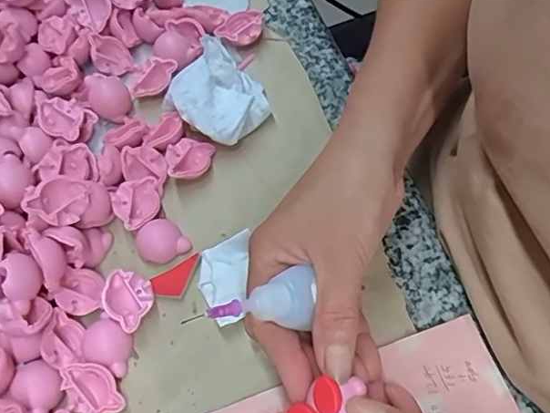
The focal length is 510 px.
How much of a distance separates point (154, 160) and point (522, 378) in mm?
248

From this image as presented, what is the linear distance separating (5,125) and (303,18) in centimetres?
22.9

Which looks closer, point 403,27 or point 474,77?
point 474,77

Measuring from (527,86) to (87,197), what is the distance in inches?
9.35

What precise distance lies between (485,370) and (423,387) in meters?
0.04

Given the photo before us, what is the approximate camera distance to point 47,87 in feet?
1.21

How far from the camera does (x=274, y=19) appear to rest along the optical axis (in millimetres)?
397

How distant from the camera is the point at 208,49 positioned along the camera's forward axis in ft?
1.12

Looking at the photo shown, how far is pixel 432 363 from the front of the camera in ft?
0.91

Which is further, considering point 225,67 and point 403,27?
point 225,67

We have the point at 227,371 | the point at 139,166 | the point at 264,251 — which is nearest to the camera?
the point at 264,251

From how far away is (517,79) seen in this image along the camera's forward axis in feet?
0.71

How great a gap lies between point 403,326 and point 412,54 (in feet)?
0.52

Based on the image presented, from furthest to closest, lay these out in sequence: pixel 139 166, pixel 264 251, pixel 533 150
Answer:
pixel 139 166
pixel 264 251
pixel 533 150

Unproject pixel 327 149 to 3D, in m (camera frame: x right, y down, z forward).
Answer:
(0.028, -0.030, 0.271)

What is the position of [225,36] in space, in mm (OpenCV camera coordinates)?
(-37, -127, 379)

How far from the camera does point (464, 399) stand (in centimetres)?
26.8

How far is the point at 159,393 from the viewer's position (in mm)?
285

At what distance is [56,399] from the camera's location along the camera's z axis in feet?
0.91

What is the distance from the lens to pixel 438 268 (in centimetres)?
30.0

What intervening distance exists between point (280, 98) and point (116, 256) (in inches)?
6.16

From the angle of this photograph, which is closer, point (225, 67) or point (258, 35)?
point (225, 67)

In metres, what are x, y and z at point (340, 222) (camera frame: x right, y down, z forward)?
(0.031, 0.008, 0.244)
